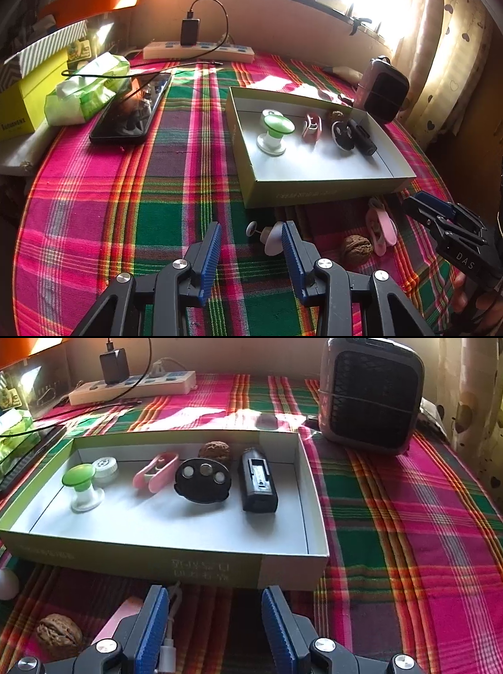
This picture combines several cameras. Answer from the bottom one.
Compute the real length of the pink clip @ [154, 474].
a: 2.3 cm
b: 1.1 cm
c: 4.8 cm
c: 4.8 cm
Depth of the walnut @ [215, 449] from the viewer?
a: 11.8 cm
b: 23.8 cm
b: 23.8 cm
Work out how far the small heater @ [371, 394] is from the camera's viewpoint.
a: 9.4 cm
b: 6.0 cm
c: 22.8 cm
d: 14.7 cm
c: 22.8 cm
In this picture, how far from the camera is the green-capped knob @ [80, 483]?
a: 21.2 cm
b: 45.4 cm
a: 21.2 cm
